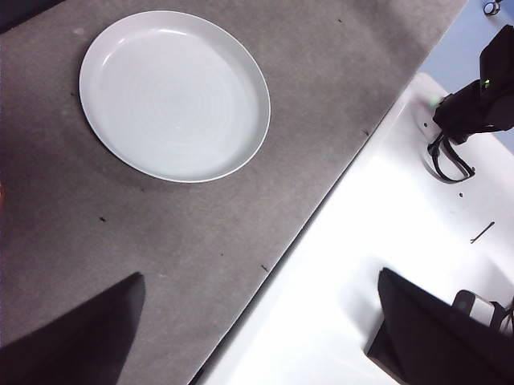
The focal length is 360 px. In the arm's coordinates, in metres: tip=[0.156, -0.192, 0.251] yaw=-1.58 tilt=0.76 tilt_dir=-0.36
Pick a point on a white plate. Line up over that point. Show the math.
White plate: at (175, 96)
Spot straight below the gripper: (186, 310)
Error right in the image ≈ -0.026 m
Error up in the image ≈ 0.209 m
Image right, in the arm's axes = (cos(yaw), sin(yaw)) = (cos(-1.58), sin(-1.58)) = (-0.009, -1.000)
Image up, in the arm's axes = (-sin(yaw), cos(yaw)) = (1.000, -0.009)
Move = error right × image right + error up × image up = -0.026 × (-0.009, -1.000) + 0.209 × (1.000, -0.009) = (0.209, 0.024) m
Goal = tip + move = (0.156, -0.192) + (0.209, 0.024) = (0.365, -0.168) m
Distance to move = √(0.209² + 0.024²) = 0.210 m
Lined up already (within 0.02 m)? 0.210 ≥ 0.02, so no
